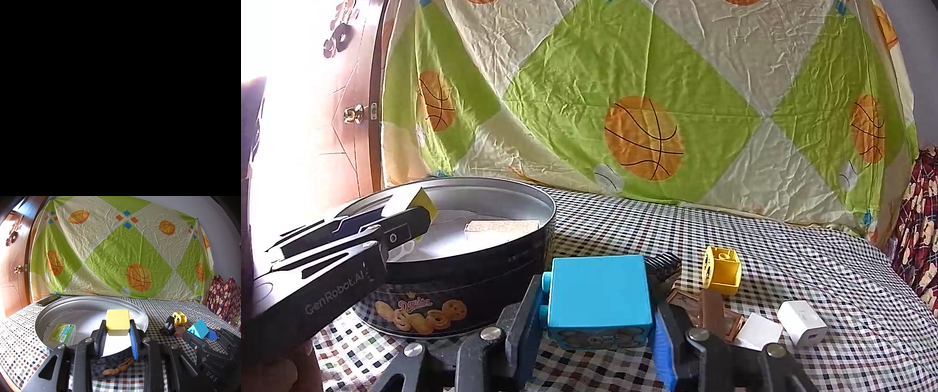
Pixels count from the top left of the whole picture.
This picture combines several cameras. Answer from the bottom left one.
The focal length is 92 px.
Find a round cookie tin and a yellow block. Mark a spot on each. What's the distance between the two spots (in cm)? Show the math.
Round cookie tin: at (138, 315), depth ≈ 24.9 cm
Yellow block: at (118, 322), depth ≈ 10.9 cm
Gap in the image plane ≈ 6.1 cm
Depth gap = 24.9 − 10.9 = 14.0 cm
Straight-line distance = √(gap in the image plane² + depth gap²) = √(6.1² + 14.0²) = 15.3 cm
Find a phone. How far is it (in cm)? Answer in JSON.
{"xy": [47, 300], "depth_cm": 39.8}
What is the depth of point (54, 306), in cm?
23.5
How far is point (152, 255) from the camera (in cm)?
46.2
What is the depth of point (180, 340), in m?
0.20
